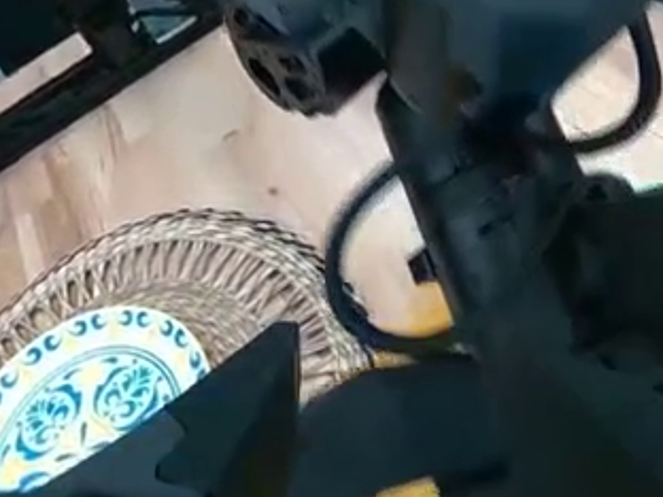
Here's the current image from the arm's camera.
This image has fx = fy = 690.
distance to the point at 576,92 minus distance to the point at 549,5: 34.5 cm.
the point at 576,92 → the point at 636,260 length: 34.6 cm.
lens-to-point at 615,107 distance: 47.0 cm.
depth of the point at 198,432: 6.8 cm.
